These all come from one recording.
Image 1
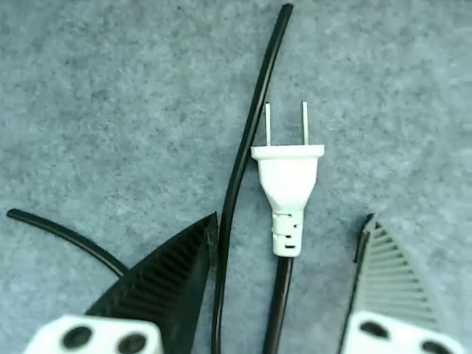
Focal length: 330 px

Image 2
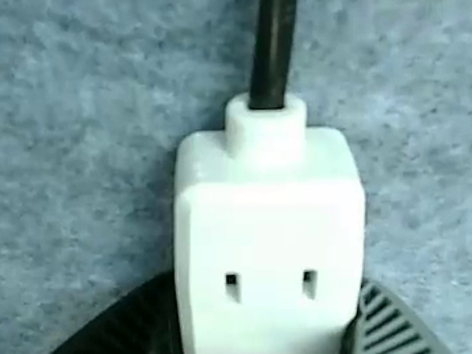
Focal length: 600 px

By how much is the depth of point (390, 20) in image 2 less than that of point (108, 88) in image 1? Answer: 3.4 cm.
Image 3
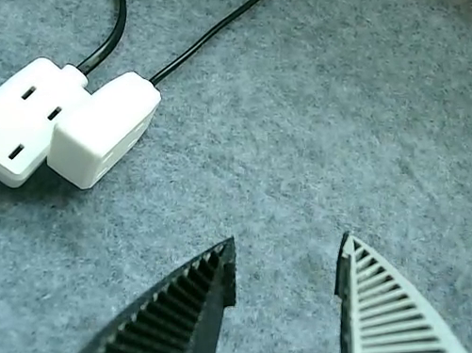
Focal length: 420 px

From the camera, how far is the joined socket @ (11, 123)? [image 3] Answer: Roughly 16.9 cm.
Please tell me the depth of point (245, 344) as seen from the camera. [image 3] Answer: Roughly 17.8 cm.
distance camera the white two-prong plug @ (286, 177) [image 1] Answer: Roughly 11.9 cm.
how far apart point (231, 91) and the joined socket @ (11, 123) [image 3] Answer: Roughly 10.5 cm.
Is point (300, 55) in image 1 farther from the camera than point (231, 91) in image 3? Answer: No.
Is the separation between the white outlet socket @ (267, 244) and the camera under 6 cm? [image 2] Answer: No.
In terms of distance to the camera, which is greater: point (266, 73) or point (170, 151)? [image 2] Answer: Point (170, 151).
